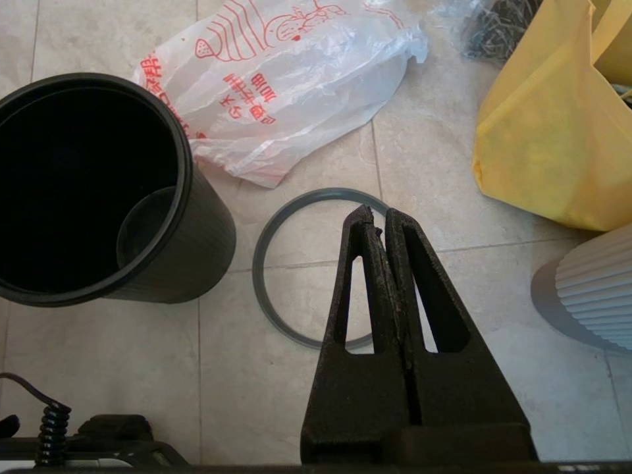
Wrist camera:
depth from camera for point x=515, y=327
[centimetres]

61.6 cm.

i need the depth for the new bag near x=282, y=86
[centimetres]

64.6 cm.

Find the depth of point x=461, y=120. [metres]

0.717 m.

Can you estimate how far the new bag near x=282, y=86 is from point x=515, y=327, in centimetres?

50.6 cm.

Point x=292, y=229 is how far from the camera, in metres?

0.692 m.

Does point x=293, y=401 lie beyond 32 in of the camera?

No.

